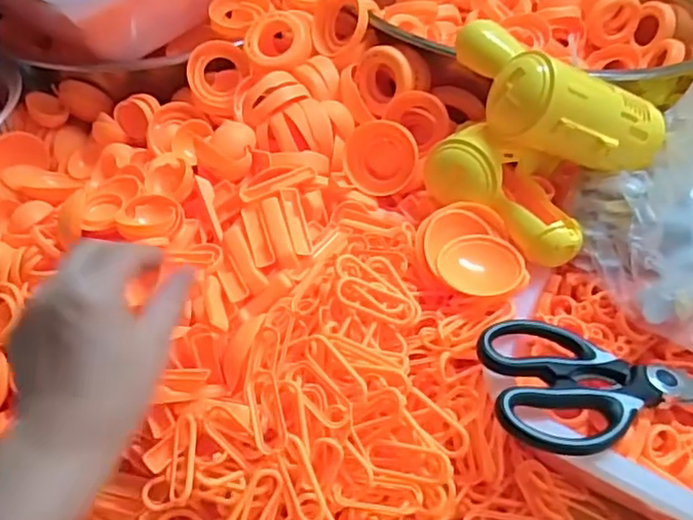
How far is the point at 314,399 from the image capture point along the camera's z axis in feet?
1.270

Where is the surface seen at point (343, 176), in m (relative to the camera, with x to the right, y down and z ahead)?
(-0.003, -0.067, 0.508)

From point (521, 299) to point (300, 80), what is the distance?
0.270 meters

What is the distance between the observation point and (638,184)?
1.440ft

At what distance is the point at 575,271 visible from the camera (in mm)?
453

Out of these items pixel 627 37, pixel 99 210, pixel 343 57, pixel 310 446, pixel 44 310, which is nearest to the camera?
pixel 44 310

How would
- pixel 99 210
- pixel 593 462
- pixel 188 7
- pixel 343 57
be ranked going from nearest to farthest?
pixel 593 462 < pixel 99 210 < pixel 343 57 < pixel 188 7

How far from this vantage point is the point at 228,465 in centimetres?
39.0

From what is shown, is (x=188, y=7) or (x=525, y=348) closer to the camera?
(x=525, y=348)

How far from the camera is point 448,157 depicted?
17.31 inches

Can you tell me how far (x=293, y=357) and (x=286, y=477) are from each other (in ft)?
0.244

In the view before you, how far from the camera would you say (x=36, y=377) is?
0.988 ft

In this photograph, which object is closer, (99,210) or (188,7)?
(99,210)

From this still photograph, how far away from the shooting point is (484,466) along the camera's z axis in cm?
39.2

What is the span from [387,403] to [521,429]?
79mm

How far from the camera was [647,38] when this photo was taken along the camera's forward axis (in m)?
0.698

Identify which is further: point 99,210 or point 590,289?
point 99,210

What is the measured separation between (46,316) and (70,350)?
0.021 meters

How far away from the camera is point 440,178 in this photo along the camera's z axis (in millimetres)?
448

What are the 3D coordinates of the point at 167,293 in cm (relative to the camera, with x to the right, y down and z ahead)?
(-10.1, 1.9, 35.5)

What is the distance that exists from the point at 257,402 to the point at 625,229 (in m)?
0.264

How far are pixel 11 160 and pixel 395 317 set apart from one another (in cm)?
40.1

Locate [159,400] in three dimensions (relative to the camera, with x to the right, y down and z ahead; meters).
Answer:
(-0.118, 0.089, 0.399)
